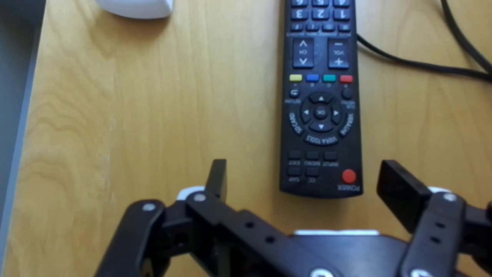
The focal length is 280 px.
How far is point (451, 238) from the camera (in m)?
0.085
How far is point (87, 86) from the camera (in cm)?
21.6
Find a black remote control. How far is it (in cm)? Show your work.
Position in the image: (321, 151)
Opposite edges: (282, 99), (359, 99)
Size in the image = 359 - 282 = 77 px
True size ≈ 4.7 cm
Depth = focal length * true size / size in the image = 280 * 4.7 / 77 = 17.1 cm
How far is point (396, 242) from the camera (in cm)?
9.1
